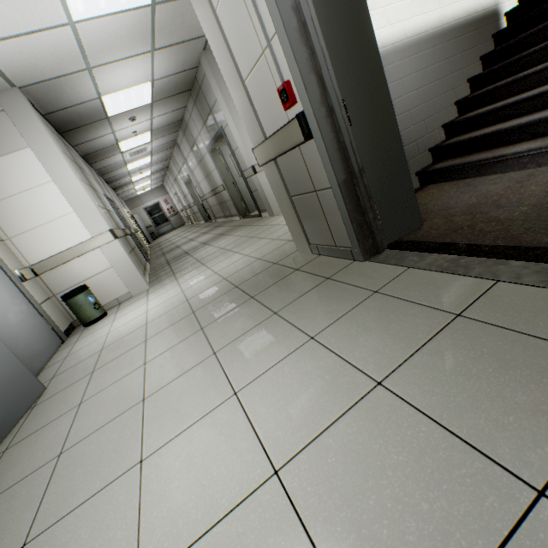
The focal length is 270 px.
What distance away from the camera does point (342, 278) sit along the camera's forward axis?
6.65ft

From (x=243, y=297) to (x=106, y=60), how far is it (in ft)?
14.2

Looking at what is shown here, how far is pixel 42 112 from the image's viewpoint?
4.60m

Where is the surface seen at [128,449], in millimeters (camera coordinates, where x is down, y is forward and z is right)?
(873, 1359, -724)

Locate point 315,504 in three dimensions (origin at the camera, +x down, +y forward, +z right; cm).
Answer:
(68, 81, 12)

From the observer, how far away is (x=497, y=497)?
66 centimetres

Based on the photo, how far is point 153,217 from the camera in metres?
21.0

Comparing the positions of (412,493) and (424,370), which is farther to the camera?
(424,370)

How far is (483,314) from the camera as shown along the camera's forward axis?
1173 mm

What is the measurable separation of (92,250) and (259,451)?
14.8 feet

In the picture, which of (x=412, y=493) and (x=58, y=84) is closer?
(x=412, y=493)

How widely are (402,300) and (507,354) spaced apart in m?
0.55

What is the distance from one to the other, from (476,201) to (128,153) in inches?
383

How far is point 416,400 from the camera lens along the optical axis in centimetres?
96

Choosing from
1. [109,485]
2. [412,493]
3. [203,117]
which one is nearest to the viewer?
[412,493]

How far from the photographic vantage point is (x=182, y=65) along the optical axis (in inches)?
205

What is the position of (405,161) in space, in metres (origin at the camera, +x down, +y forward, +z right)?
(-0.85, 2.07, 0.99)

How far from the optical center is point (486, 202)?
2137 mm

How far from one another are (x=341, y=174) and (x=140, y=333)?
246cm

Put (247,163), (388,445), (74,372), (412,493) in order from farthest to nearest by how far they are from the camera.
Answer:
(247,163), (74,372), (388,445), (412,493)

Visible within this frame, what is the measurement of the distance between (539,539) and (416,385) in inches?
18.0

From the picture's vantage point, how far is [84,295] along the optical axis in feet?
13.4

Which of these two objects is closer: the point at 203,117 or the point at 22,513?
the point at 22,513
